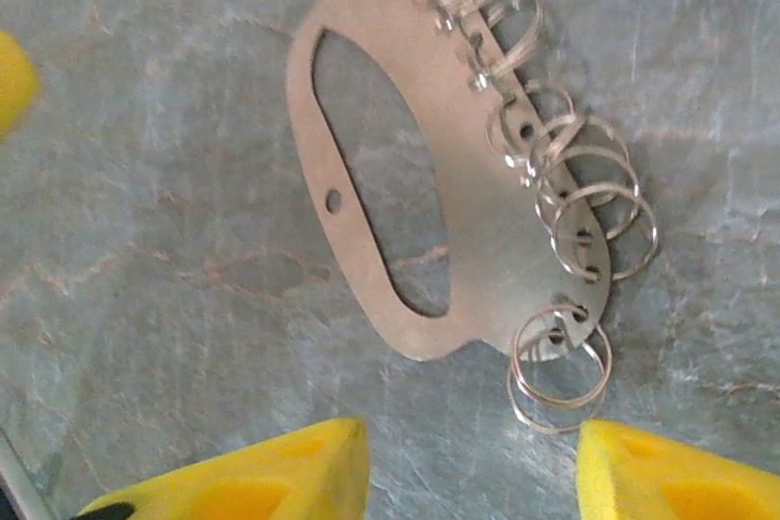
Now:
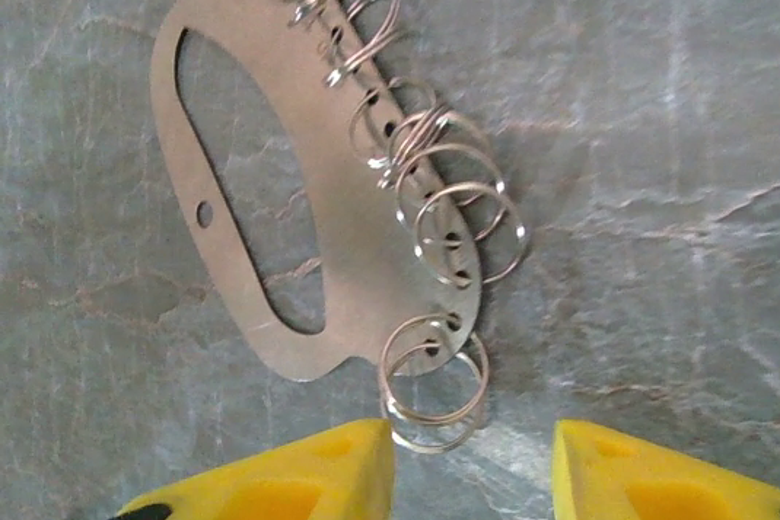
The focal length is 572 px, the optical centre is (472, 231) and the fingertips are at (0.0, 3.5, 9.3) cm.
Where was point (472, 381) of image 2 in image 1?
[594, 370]
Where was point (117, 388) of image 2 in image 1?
[238, 355]
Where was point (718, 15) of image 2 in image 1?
out of view
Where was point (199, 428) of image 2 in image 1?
[316, 397]
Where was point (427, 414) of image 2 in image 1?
[550, 397]
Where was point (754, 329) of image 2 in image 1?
out of view
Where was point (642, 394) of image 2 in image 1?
[767, 393]
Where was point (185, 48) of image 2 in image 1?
[323, 48]
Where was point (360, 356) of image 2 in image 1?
[482, 340]
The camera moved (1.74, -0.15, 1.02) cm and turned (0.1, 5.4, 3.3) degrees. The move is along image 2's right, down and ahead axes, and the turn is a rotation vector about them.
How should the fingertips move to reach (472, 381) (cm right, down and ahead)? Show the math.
Match in image 1: (594, 370)
Lens distortion: small
Without the rotation = (594, 370) rotated by (-0.1, -5.4, -3.3) degrees = (546, 363)
Shift in x = 546 - 472 = 74 px
Pixels from centre = 546 - 472 = 74 px
Depth = (focal length * move right - pixels from centre * move ahead) / shift = (572 * 1.74 - 74 * 1.02) / 74 = (995.28 - 75.48) / 74 = 919.8 / 74 = 12.4 cm
Right of the camera = (x - centre x) * depth / focal length = (472 - 472) * 12.4 / 572 = 0.0 cm
Down from the camera = (y - centre y) * depth / focal length = (381 - 231) * 12.4 / 572 = 3.3 cm
From the fingertips = (right, down, depth) - fingertips = (0.0, 3.3, 12.4) - (0.0, 3.5, 9.3) = (0.0, -0.2, 3.1) cm
Between the fingers? no
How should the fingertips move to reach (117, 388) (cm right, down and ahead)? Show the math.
Match in image 1: (238, 355)
Lens distortion: small
Without the rotation = (238, 355) rotated by (-0.1, -5.4, -3.3) degrees = (180, 377)
Shift in x = 180 - 117 = 63 px
Pixels from centre = 180 - 472 = -292 px
Depth = (focal length * move right - pixels from centre * move ahead) / shift = (572 * 1.74 - (-292) * 1.02) / 63 = (995.28 - (-297.84)) / 63 = 1293.12 / 63 = 20.5 cm
Right of the camera ~ -12.9 cm
Down from the camera ~ 5.7 cm
From the fingertips = (right, down, depth) - fingertips = (-12.9, 5.7, 20.5) - (0.0, 3.5, 9.3) = (-12.9, 2.2, 11.2) cm
Between the fingers? no
